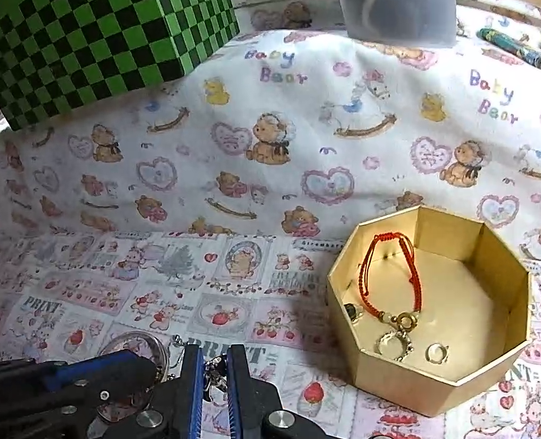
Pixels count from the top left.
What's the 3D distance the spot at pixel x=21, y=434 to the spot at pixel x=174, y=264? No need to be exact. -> 19 cm
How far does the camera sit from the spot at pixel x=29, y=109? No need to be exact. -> 20 cm
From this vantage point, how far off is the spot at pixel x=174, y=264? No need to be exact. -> 26 cm
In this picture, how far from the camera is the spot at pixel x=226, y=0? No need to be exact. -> 23 cm
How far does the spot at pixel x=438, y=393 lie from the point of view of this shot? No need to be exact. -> 12 cm
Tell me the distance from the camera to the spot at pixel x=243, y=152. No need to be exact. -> 22 cm
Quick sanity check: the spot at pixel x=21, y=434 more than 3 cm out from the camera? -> yes
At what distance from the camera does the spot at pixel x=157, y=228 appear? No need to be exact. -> 29 cm
